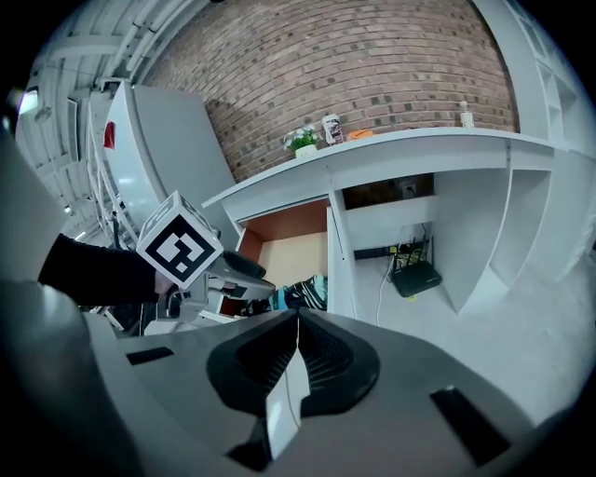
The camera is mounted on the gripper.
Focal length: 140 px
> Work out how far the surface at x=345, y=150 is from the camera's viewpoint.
~20.0 cm.
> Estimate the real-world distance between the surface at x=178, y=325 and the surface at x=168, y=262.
~141.3 cm.
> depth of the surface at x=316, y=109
~58.6 cm.
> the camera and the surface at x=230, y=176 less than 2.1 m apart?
Yes.
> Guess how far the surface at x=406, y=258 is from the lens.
~77.4 cm.
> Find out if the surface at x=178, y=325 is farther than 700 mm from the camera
Yes.
